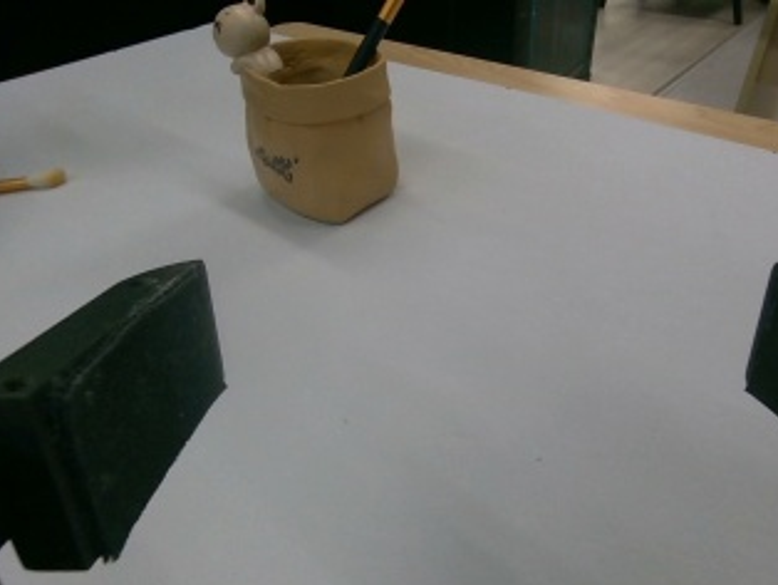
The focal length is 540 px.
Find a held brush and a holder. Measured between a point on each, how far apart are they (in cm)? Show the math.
Held brush: pixel (18, 187), depth: about 33.6 cm
Holder: pixel (325, 137), depth: about 26.1 cm
Offset in the image plane: about 21.2 cm
Depth offset = 33.6 - 26.1 = 7.5 cm
Straight-line distance = sqrt(offset in the image plane^2 + depth offset^2) = sqrt(21.2^2 + 7.5^2) = 22.5 cm
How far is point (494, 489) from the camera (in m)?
0.175
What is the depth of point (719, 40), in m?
2.679
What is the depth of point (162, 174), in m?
0.347
